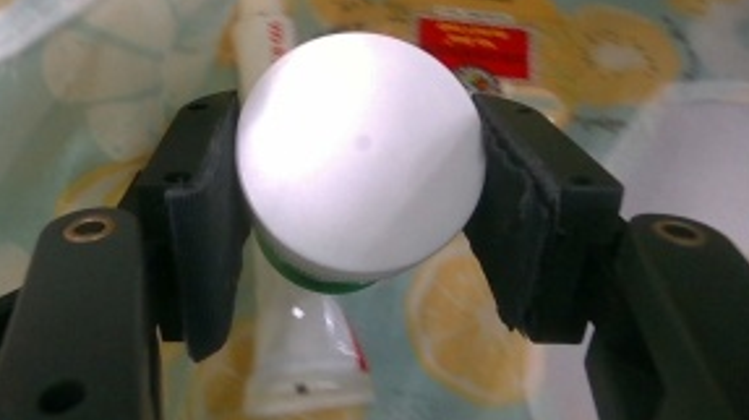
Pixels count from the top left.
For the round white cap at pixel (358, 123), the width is 4 cm.
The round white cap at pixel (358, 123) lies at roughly 8 cm from the camera.
